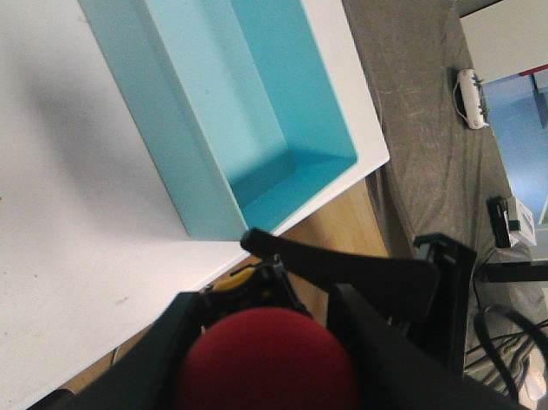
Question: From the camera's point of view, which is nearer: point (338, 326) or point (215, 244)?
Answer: Point (338, 326)

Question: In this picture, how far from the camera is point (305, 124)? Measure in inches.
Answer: ~22.9 inches

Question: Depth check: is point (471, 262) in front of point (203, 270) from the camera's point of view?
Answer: Yes

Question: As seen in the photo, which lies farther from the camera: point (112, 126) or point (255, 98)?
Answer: Point (255, 98)

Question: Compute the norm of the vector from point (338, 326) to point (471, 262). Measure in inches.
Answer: ~4.1 inches

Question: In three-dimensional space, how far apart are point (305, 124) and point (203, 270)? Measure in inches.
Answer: ~9.5 inches

